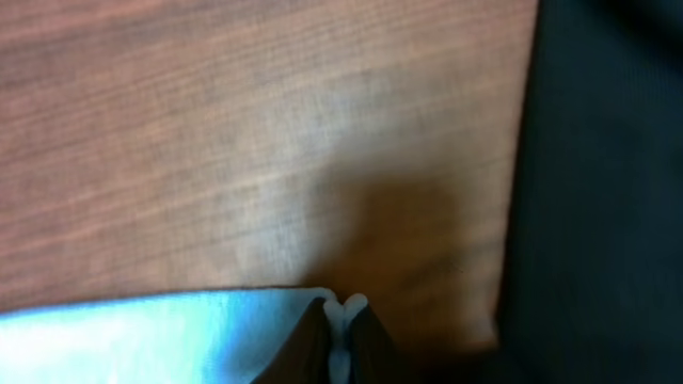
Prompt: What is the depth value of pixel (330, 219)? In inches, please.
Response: 4 in

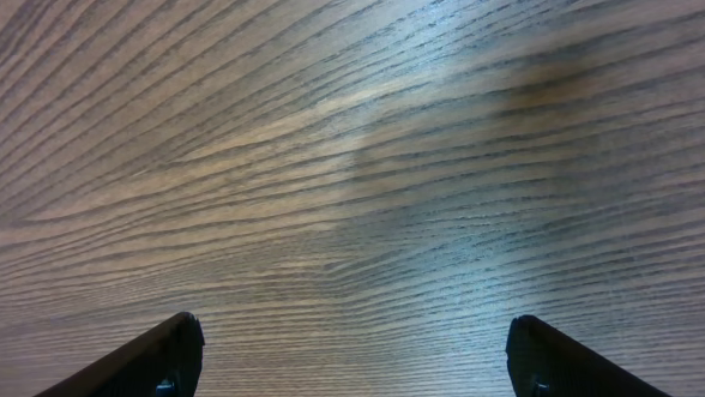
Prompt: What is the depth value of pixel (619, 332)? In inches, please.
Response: 6 in

